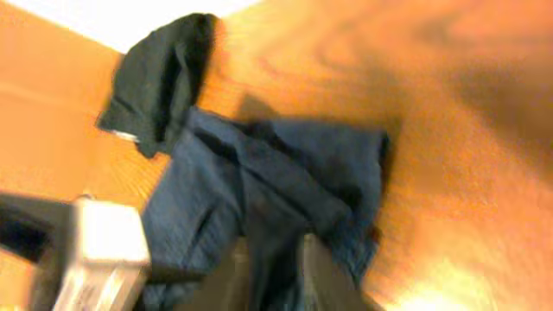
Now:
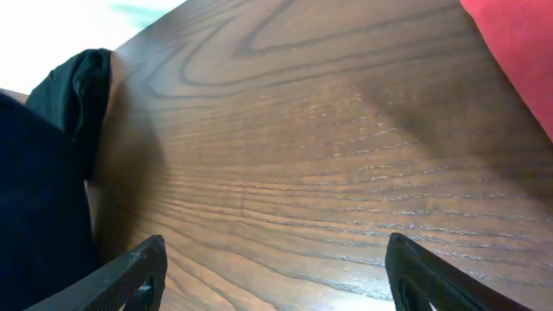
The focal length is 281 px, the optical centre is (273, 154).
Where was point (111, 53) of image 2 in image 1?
[219, 20]
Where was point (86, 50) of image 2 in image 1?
[193, 14]
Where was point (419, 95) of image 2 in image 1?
out of view
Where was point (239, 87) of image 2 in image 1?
[418, 85]
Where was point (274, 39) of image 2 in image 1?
[496, 27]
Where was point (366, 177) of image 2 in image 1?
out of view
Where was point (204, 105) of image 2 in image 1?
[351, 99]
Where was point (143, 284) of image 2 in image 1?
on the gripper
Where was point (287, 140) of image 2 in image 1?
[508, 175]
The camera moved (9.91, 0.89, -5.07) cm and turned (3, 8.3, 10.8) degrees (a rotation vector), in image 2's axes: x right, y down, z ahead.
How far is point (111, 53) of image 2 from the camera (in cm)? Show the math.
Same point in image 1: (219, 20)
Lens distortion: small
With the camera's turn undone = (219, 20) rotated by (-3, -8.3, -10.8) degrees = (153, 48)
Shift in x = 153 - 111 = 42 px
Pixels from centre = 153 - 273 = -120 px
Depth = (focal length × move right - pixels from centre × move ahead) / shift = (281 × 9.91 - (-120) × (-5.07)) / 42 = (2784.71 - 608.4) / 42 = 2176.31 / 42 = 51.8 cm
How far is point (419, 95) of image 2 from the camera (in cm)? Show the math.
Same point in image 1: out of view, so can't triangulate
Depth by eye ≈ 16.7 cm
